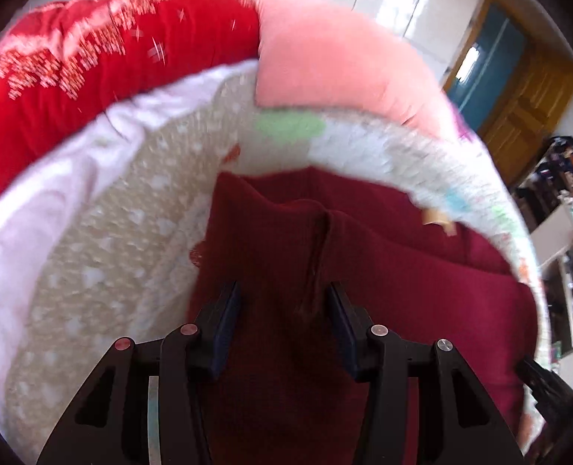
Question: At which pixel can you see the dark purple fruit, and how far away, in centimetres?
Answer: This image doesn't seem to have a dark purple fruit in it.

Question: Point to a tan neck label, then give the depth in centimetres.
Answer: 438,218, 21.7 cm

